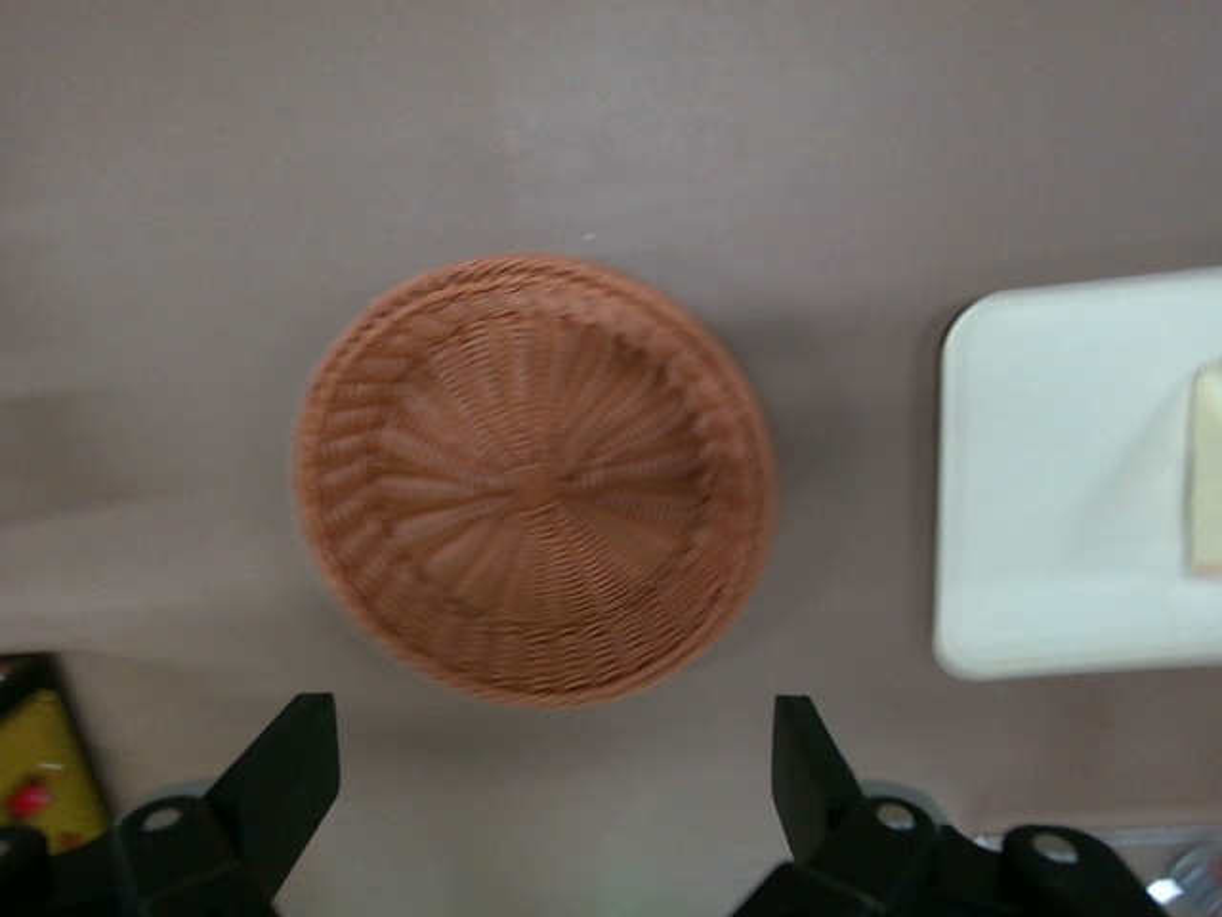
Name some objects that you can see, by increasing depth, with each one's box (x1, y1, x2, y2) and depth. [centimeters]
1. brown wicker basket: [296, 256, 775, 707], 49.2 cm
2. white cutting board: [936, 269, 1222, 678], 49.3 cm
3. yellow and black box: [0, 653, 111, 854], 55.4 cm

